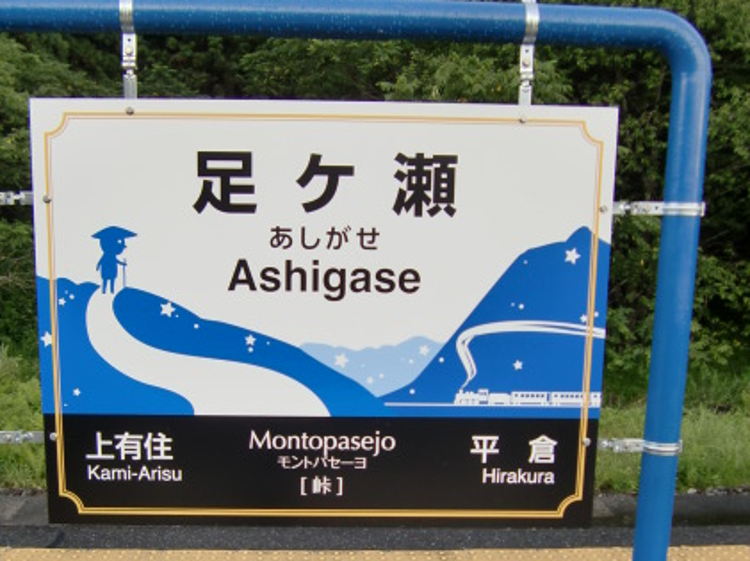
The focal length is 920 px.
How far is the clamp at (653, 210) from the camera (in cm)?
195.0
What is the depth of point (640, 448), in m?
2.027
